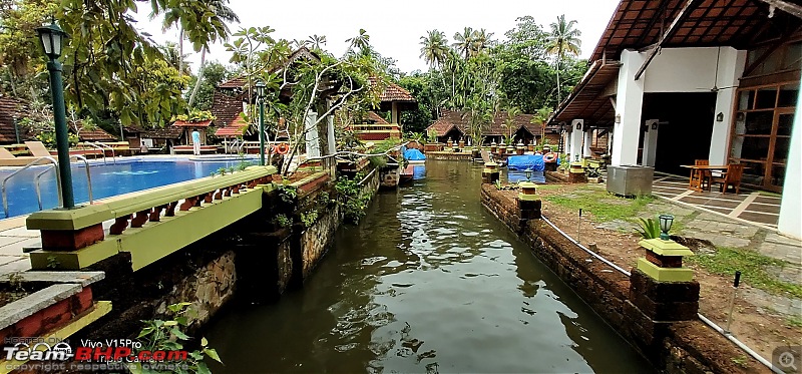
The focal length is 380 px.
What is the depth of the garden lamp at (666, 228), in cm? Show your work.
Opposite edges: (665, 214), (665, 240)
True size ≈ 31.6 cm
Size in pixels = 240 - 214 = 26 px
Distance = focal length * true size / size in pixels = 380 * 31.6 / 26 = 461.8 cm
